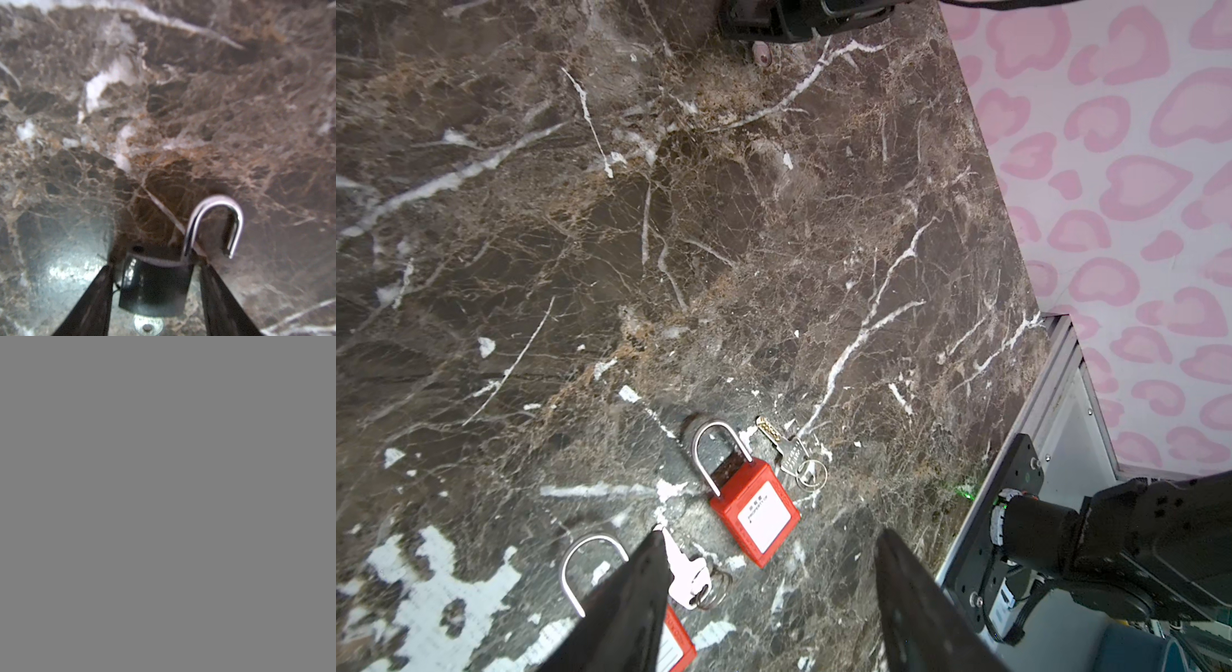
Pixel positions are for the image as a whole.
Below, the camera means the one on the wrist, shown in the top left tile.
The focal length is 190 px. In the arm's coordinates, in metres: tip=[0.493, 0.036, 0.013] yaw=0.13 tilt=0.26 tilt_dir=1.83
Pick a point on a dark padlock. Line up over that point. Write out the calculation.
Dark padlock: at (155, 287)
Spot straight below the gripper: (153, 276)
Offset right in the picture ~ 0.001 m
Offset up in the picture ~ 0.003 m
Picture right, in the arm's axes = (cos(yaw), sin(yaw)) = (cos(0.13), sin(0.13)) = (0.992, 0.130)
Picture up, in the arm's axes = (-sin(yaw), cos(yaw)) = (-0.130, 0.992)
Move = offset right * picture right + offset up * picture up = 0.001 * (0.992, 0.130) + 0.003 * (-0.130, 0.992) = (0.001, 0.003) m
New position = tip + move = (0.493, 0.036) + (0.001, 0.003) = (0.494, 0.039) m
Length of the move = sqrt(0.001**2 + 0.003**2) = 0.003 m
Lined up before moving (within 0.02 m)? 0.003 < 0.02, so yes
